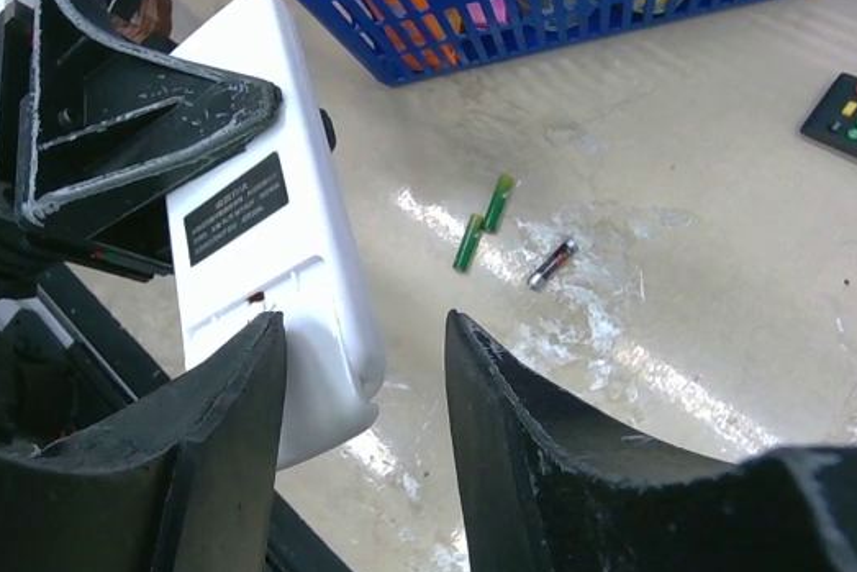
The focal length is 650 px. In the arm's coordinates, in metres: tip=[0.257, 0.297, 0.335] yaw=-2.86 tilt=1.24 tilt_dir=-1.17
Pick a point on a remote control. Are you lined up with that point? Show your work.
Remote control: pixel (844, 123)
Going straight down, the gripper lands at: (365, 326)
Gap right in the picture ≈ 0.216 m
Gap up in the picture ≈ 0.179 m
Picture right, in the arm's axes = (cos(yaw), sin(yaw)) = (cos(-2.86), sin(-2.86)) = (-0.961, -0.278)
Picture up, in the arm's axes = (-sin(yaw), cos(yaw)) = (0.278, -0.961)
Move = gap right × picture right + gap up × picture up = 0.216 × (-0.961, -0.278) + 0.179 × (0.278, -0.961) = (-0.158, -0.232) m
New position = tip + move = (0.257, 0.297) + (-0.158, -0.232) = (0.099, 0.065) m
Distance to move = √((-0.158)² + (-0.232)²) = 0.281 m
Lined up (within 0.02 m)? 0.281 ≥ 0.02, so no
